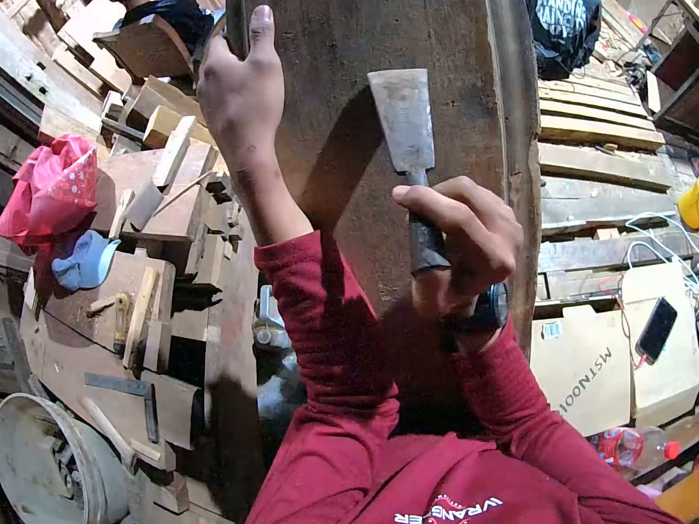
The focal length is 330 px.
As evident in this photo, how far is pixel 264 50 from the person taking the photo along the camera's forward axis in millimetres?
207

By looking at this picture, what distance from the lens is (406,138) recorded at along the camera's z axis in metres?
0.209

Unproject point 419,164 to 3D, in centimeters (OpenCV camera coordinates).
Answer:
(4.5, -6.4, 20.4)

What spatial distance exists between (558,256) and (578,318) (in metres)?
0.271

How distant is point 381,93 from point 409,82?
0.083ft

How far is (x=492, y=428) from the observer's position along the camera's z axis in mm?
310

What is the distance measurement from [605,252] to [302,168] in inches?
35.52

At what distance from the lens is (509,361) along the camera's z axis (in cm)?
28.8

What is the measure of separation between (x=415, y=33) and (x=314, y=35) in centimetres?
8.3

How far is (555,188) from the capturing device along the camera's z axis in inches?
52.21

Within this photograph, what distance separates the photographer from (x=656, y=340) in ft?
1.604

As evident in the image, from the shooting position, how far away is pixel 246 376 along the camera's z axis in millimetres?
886

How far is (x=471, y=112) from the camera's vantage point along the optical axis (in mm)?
240

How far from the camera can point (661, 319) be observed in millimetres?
498

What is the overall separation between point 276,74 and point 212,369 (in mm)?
723

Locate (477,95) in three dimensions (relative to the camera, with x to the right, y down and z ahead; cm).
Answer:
(10.3, -14.1, 23.3)

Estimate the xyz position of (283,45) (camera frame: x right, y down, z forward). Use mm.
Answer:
(-62, -176, 225)

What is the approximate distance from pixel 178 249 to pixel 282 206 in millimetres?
576
